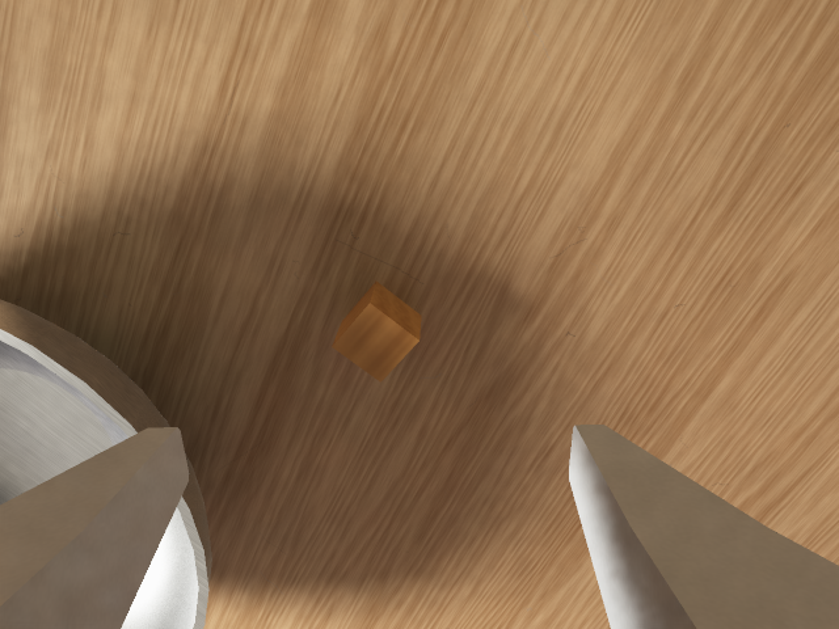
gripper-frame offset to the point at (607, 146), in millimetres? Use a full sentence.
Using the gripper's own axes, the move from the fingertips to the point at (607, 146) is 61 mm to the right, 46 mm up and 81 mm forward.

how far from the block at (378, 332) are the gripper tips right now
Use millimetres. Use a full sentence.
The gap from the gripper tips to the block at (378, 332) is around 65 mm.

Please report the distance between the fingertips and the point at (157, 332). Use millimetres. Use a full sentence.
The point at (157, 332) sits 118 mm from the gripper's fingertips.

